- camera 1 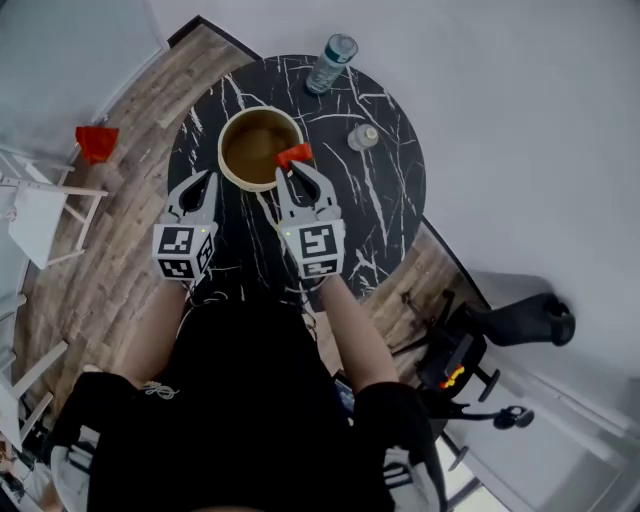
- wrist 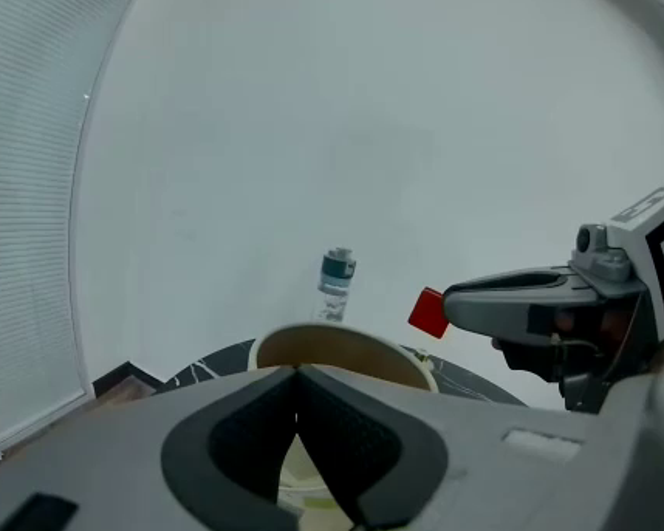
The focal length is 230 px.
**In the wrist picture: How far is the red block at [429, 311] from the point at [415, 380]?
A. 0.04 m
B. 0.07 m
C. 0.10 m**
C

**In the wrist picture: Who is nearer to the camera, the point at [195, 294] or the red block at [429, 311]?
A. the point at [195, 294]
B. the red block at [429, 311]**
B

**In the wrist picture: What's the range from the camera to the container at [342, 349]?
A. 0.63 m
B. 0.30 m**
B

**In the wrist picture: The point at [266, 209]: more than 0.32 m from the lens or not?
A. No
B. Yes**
B

